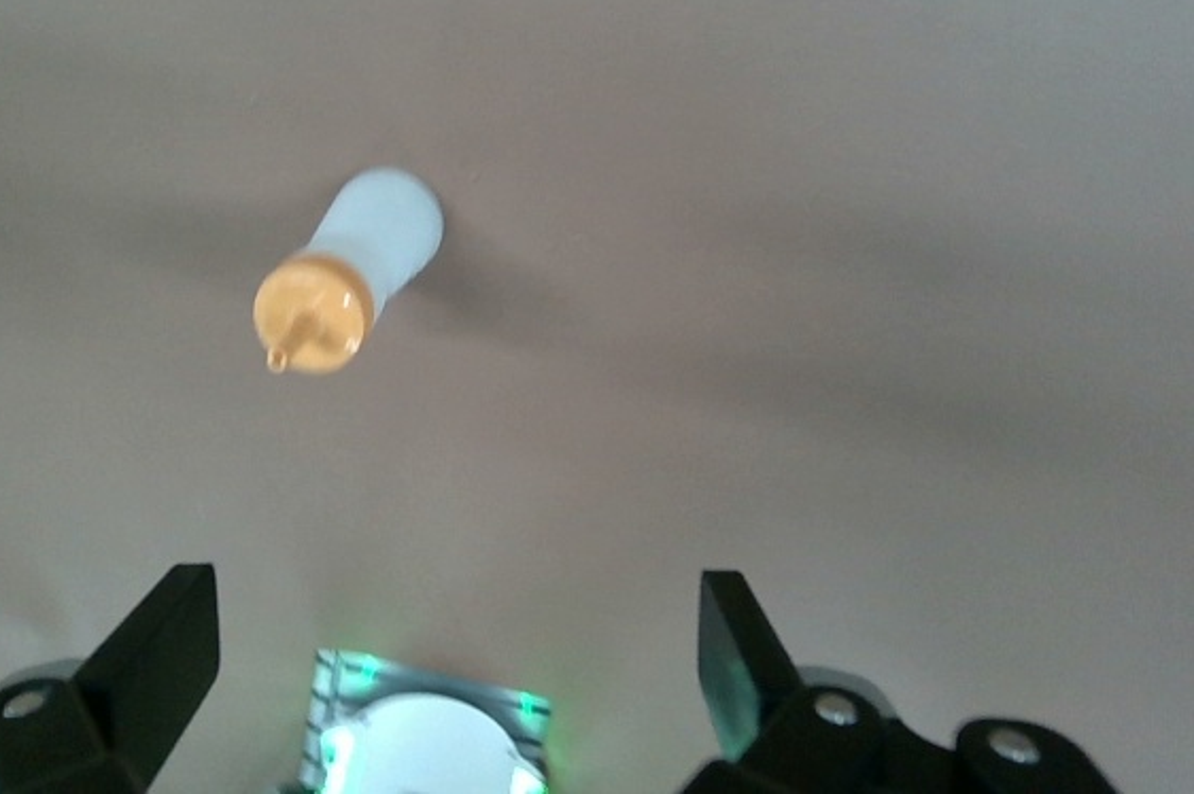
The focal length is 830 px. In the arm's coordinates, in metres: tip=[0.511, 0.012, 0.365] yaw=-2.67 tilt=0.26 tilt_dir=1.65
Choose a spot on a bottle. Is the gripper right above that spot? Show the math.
Bottle: pixel (317, 306)
Going straight down, the gripper lands at: (554, 178)
Offset right in the picture ~ -0.100 m
Offset up in the picture ~ -0.024 m
Picture right, in the arm's axes = (cos(yaw), sin(yaw)) = (cos(-2.67), sin(-2.67)) = (-0.891, -0.454)
Picture up, in the arm's axes = (-sin(yaw), cos(yaw)) = (0.454, -0.891)
Move = offset right * picture right + offset up * picture up = -0.100 * (-0.891, -0.454) + (-0.024) * (0.454, -0.891) = (0.078, 0.067) m
Target = tip + move = (0.511, 0.012) + (0.078, 0.067) = (0.589, 0.079) m
Length of the move = sqrt(0.078**2 + 0.067**2) = 0.103 m
Lined up (within 0.02 m)? 0.103 >= 0.02, so no
